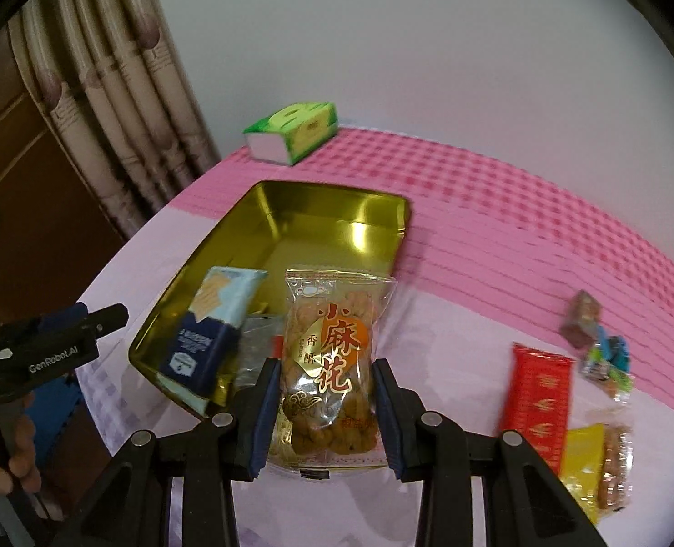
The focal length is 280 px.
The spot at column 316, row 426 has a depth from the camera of 9.5 centimetres.
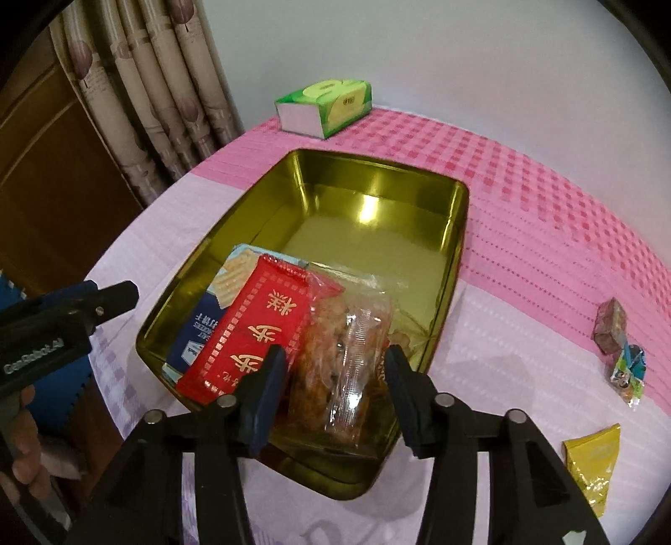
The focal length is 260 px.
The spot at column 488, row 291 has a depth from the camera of 18.3 centimetres.
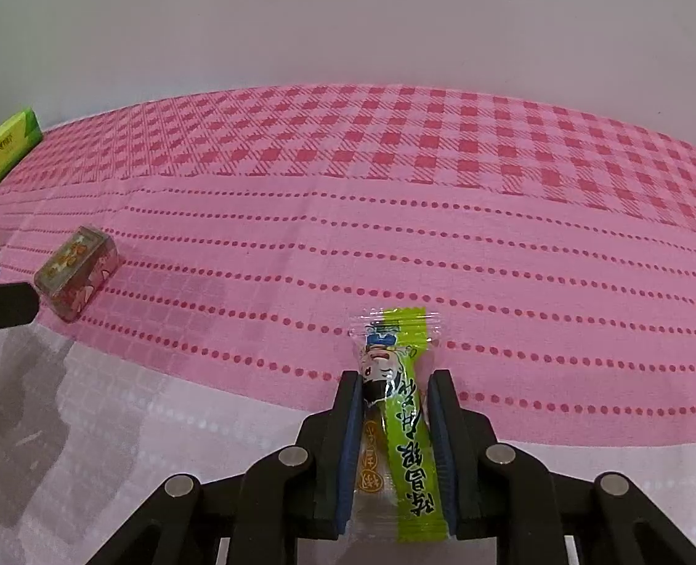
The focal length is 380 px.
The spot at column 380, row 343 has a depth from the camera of 12.1 centimetres.
